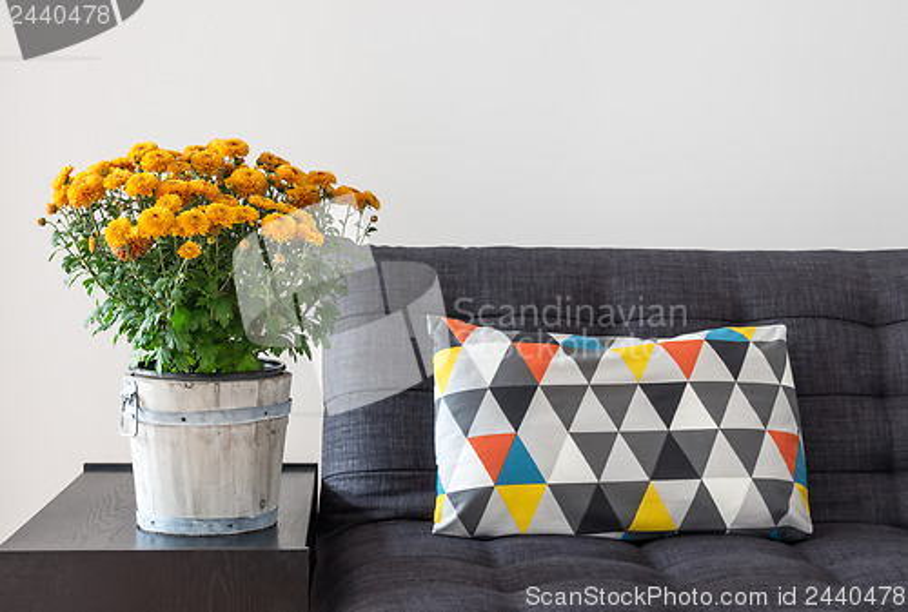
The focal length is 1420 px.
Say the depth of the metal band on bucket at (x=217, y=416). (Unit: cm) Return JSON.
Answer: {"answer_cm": 182.5}
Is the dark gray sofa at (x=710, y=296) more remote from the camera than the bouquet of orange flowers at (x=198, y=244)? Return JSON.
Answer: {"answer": true}
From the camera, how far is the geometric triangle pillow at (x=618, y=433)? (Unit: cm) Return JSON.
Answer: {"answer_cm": 200.6}
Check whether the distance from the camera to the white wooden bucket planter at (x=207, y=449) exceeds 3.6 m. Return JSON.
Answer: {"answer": false}
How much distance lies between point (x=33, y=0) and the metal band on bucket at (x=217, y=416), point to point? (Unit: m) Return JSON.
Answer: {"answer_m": 0.964}
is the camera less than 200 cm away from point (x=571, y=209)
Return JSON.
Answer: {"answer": false}
